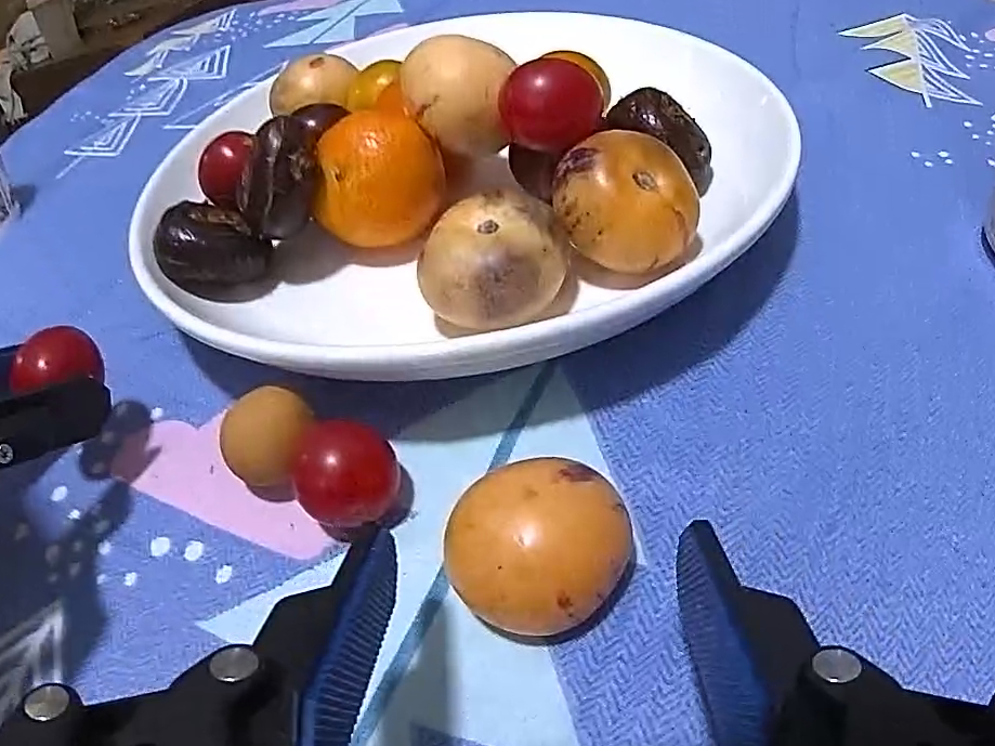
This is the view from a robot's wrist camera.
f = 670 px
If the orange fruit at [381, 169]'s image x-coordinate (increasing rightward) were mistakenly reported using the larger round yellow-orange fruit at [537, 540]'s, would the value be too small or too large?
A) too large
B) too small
A
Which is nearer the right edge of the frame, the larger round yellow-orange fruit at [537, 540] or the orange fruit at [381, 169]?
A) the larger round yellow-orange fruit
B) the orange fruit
A
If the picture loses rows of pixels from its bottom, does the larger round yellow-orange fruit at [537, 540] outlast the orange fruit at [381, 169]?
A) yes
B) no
B
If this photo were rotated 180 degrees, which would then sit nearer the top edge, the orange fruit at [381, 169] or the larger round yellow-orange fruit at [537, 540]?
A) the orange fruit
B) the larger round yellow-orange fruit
B
